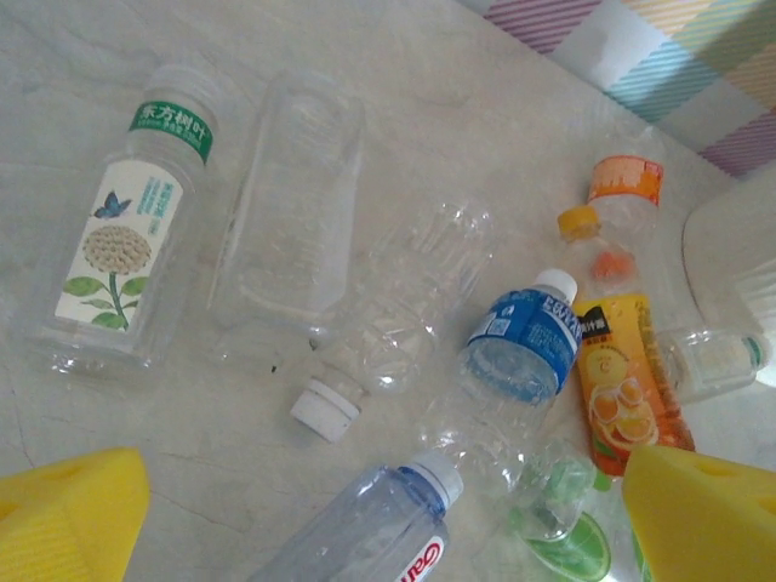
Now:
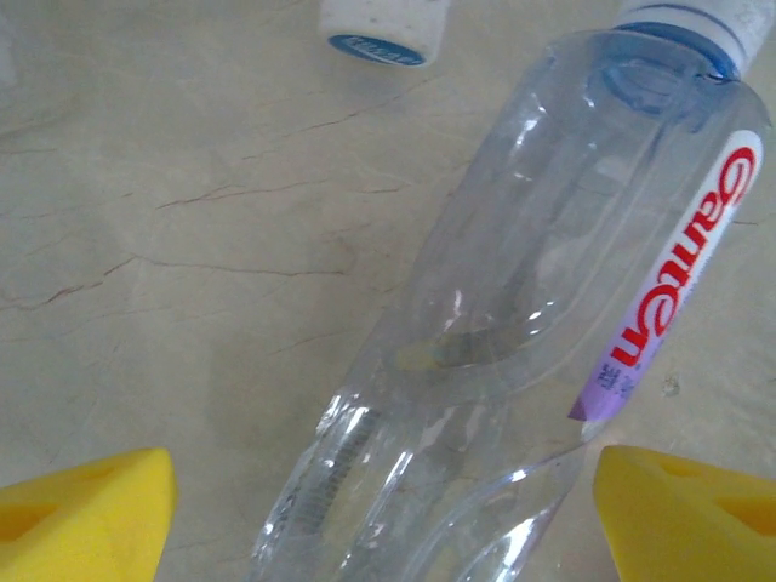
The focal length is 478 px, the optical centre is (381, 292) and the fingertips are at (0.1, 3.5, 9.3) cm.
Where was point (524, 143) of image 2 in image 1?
[358, 498]
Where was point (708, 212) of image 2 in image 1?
[418, 566]
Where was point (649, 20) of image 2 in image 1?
[417, 471]
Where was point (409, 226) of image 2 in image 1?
[287, 517]
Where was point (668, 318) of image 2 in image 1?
out of view
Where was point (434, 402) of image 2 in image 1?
out of view
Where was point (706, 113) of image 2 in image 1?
[427, 523]
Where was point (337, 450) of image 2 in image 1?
out of view
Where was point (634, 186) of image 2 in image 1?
[395, 544]
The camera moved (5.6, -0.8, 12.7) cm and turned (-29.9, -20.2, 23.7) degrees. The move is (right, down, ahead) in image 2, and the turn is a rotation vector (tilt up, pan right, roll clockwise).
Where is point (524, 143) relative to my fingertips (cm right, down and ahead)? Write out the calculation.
Match in image 1: (358, 498)
Lens distortion: small
Corrected for the turn = (358, 498) rotated by (29.9, 20.2, -23.7) degrees = (560, 202)
Parallax in y = 202 - 143 = 59 px
Pixels from centre = 202 - 292 = -90 px
Depth = (focal length * move down - pixels from centre * move ahead) / parallax = (478 * (-0.8) - (-90) * 12.7) / 59 = (-382.4 - (-1143)) / 59 = 760.6 / 59 = 12.9 cm
Right of the camera = (x - centre x) * depth / focal length = (524 - 381) * 12.9 / 478 = 3.9 cm
Down from the camera = (y - centre y) * depth / focal length = (143 - 292) * 12.9 / 478 = -4.0 cm
Offset = (right, down, depth) - fingertips = (3.9, -4.0, 12.9) - (0.1, 3.5, 9.3) = (3.8, -7.5, 3.6) cm
Is that point where the fingertips would close? no
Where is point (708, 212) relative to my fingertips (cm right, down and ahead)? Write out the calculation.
Match in image 1: (418, 566)
Lens distortion: small
Corrected for the turn = (418, 566) rotated by (29.9, 20.2, -23.7) degrees = (641, 238)
Parallax in x = 641 - 708 = -67 px
Pixels from centre = 641 - 381 = 260 px
Depth = (focal length * move right - pixels from centre * move ahead) / parallax = (478 * 5.6 - 260 * 12.7) / (-67) = (2676.8 - 3302) / (-67) = -625.2 / (-67) = 9.3 cm
Right of the camera = (x - centre x) * depth / focal length = (708 - 381) * 9.3 / 478 = 6.4 cm
Down from the camera = (y - centre y) * depth / focal length = (212 - 292) * 9.3 / 478 = -1.6 cm
Offset = (right, down, depth) - fingertips = (6.4, -1.6, 9.3) - (0.1, 3.5, 9.3) = (6.3, -5.1, 0.0) cm
Is that point where the fingertips would close? no
